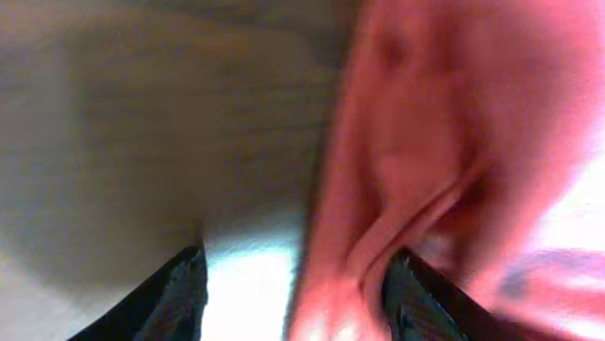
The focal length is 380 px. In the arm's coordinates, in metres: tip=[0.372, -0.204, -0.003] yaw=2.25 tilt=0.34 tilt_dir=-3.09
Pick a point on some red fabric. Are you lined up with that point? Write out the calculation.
Red fabric: pixel (490, 88)
Going straight down, the gripper lands at: (285, 251)
Gap right in the picture ≈ 0.059 m
Gap up in the picture ≈ 0.044 m
Picture right, in the arm's axes = (cos(yaw), sin(yaw)) = (cos(2.25), sin(2.25)) = (-0.628, 0.778)
Picture up, in the arm's axes = (-sin(yaw), cos(yaw)) = (-0.778, -0.628)
Move = gap right × picture right + gap up × picture up = 0.059 × (-0.628, 0.778) + 0.044 × (-0.778, -0.628) = (-0.071, 0.018) m
Target = tip + move = (0.372, -0.204) + (-0.071, 0.018) = (0.301, -0.186) m
Length of the move = √((-0.071)² + 0.018²) = 0.073 m
Lined up (within 0.02 m)? 0.073 ≥ 0.02, so no
